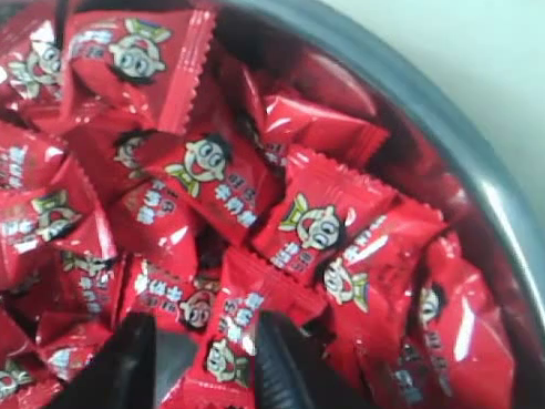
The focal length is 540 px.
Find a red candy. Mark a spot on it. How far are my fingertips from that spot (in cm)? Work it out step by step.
Where the fingertips would meet: pixel (206, 350), depth ≈ 12.0 cm
Red candy: pixel (332, 201), depth ≈ 13.5 cm
Ahead = object depth - fingertip depth = 13.5 - 12.0 = 1.5 cm
Right of the fingertips ≈ 3.1 cm
Down from the fingertips ≈ -3.3 cm
Total distance = √(ahead² + right² + down²) = √(1.5² + 3.1² + (-3.3)²) = 4.8 cm
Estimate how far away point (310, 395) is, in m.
0.083
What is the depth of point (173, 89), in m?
0.128
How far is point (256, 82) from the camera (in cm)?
13.9
